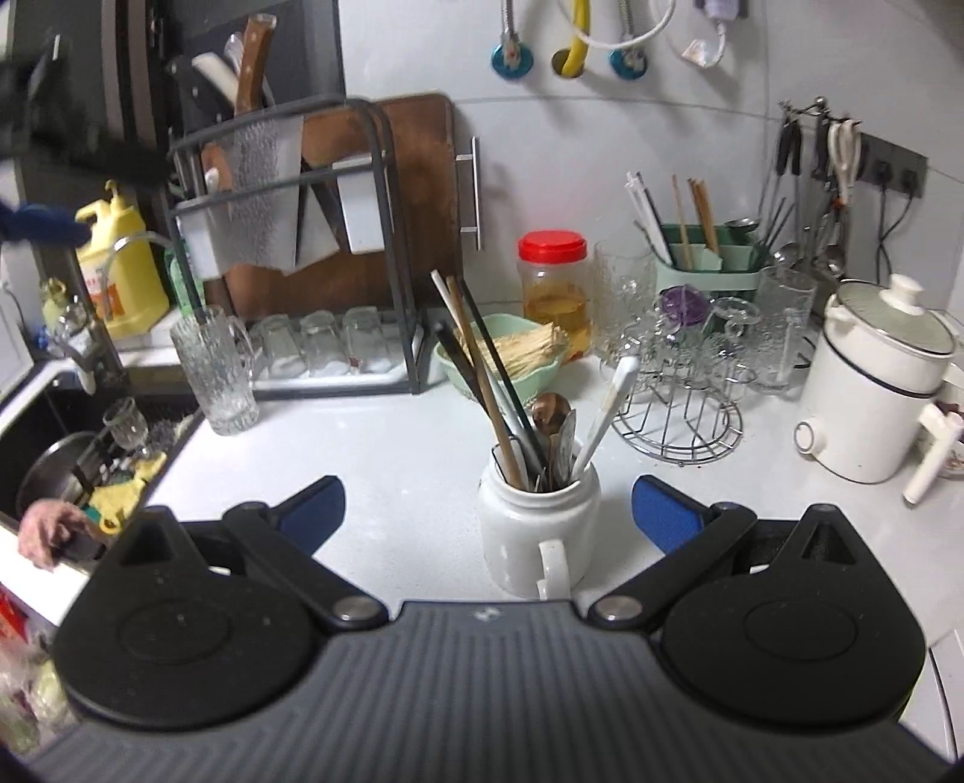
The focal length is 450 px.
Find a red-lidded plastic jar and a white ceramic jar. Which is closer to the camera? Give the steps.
Red-lidded plastic jar: pixel (553, 267), depth ≈ 54.9 cm
White ceramic jar: pixel (537, 536), depth ≈ 27.1 cm
Compare the depths: 27.1 < 54.9
Answer: white ceramic jar
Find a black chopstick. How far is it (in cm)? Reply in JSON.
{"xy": [530, 433], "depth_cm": 26.6}
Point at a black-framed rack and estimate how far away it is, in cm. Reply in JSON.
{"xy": [185, 150], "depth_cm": 40.3}
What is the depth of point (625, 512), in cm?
39.1
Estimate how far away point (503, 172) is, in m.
0.574
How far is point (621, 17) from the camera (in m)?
0.427
